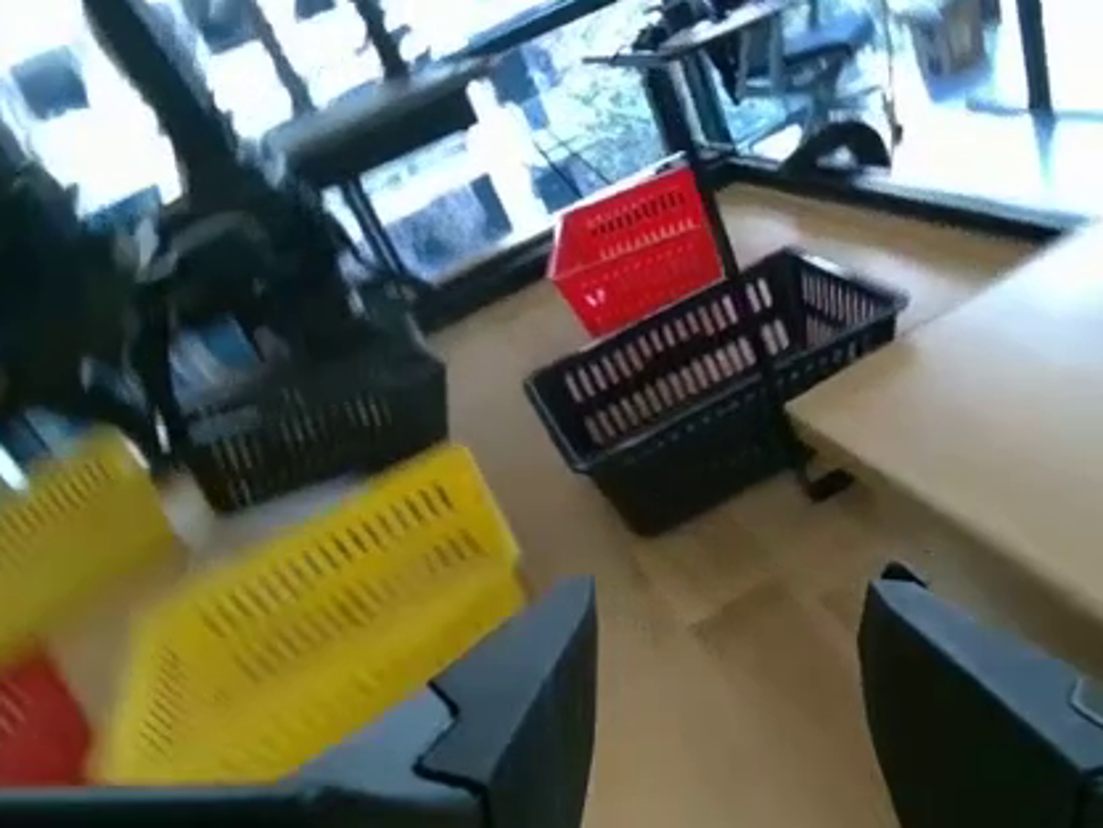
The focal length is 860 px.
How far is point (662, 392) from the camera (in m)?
0.450
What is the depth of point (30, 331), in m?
0.365
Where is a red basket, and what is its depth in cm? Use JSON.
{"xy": [633, 260], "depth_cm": 58.5}
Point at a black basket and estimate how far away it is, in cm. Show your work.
Location: (316, 421)
Edge pixels: (300, 363), (332, 478)
Size in the image = sqrt((332 - 300)**2 + (478 - 363)**2) = 119 px
Real size ~ 6.3 cm
Depth = focal length * real size / size in the image = 860 * 6.3 / 119 = 45.5 cm
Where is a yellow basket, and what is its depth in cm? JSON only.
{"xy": [294, 644], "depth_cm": 38.3}
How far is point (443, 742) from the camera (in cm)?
6.3
